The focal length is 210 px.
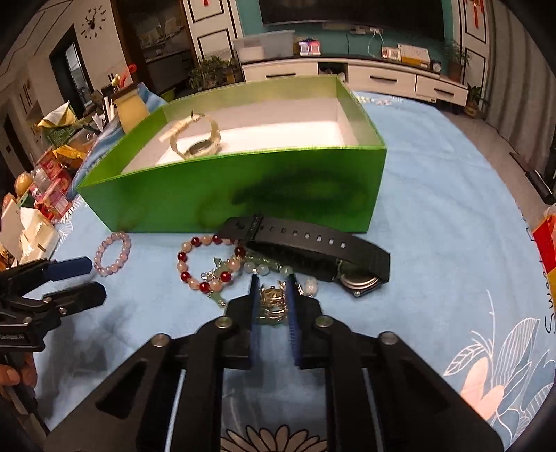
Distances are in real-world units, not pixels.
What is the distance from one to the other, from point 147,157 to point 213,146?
108 mm

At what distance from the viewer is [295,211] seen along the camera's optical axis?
143 mm

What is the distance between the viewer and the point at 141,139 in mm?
243

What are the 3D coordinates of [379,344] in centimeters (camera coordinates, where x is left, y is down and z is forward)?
(-3.9, 4.3, 6.3)

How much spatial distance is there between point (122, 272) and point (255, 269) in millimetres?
133

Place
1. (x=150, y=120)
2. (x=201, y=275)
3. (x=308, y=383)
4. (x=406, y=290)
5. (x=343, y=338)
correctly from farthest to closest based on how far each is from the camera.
(x=150, y=120), (x=201, y=275), (x=406, y=290), (x=308, y=383), (x=343, y=338)

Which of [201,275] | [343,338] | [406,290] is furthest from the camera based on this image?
[201,275]

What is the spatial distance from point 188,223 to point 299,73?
5.582ft

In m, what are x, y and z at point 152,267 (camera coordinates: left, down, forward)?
(0.106, 0.036, 0.161)

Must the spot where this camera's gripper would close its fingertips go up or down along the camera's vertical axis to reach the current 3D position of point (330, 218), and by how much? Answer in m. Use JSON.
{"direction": "up", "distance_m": 0.042}

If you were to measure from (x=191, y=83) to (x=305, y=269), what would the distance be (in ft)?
6.819

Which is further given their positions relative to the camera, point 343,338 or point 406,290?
point 406,290

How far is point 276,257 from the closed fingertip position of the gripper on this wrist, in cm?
1.9

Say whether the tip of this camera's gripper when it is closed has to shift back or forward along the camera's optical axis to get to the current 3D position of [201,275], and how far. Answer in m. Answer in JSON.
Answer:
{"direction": "forward", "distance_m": 0.020}

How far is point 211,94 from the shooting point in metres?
0.257

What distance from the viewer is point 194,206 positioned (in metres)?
0.149

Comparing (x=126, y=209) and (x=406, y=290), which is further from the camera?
(x=126, y=209)

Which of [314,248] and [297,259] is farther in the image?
[297,259]

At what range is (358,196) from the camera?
12.6cm

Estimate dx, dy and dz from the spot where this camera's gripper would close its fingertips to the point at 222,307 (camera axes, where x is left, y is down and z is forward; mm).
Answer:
(36, 17, 3)

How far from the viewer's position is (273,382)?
9.8cm

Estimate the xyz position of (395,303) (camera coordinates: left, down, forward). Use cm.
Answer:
(-7.8, 4.9, 11.6)

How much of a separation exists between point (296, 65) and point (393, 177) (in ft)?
5.334

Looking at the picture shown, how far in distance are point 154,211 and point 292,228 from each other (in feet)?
0.388

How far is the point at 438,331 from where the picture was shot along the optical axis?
3.74 inches

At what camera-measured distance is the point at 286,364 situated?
105mm

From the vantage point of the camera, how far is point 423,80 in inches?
43.84
